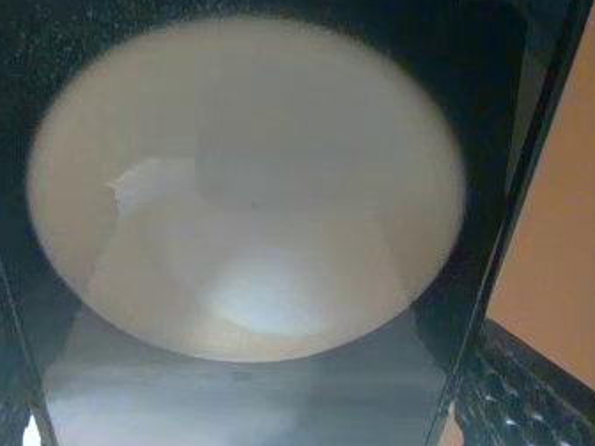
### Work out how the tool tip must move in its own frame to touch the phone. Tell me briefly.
Should be 0 cm right, 6 cm up and 1 cm back.

